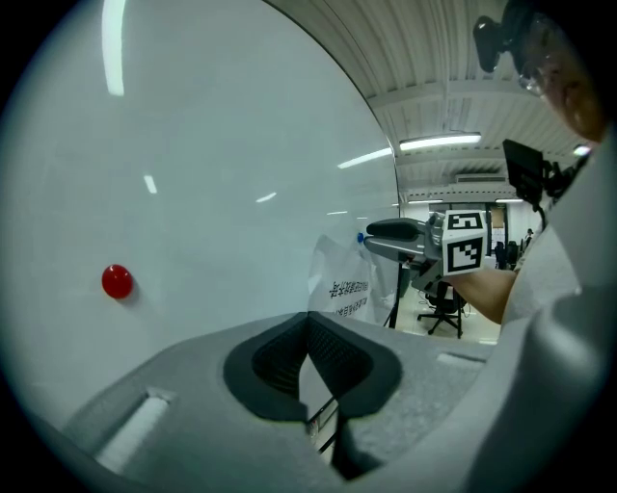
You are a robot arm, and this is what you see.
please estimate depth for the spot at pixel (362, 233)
27.9 cm.
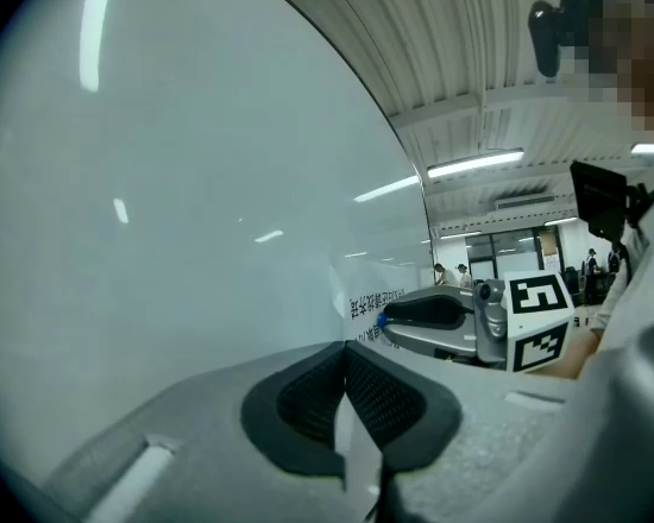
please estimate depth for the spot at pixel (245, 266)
8.7 cm.
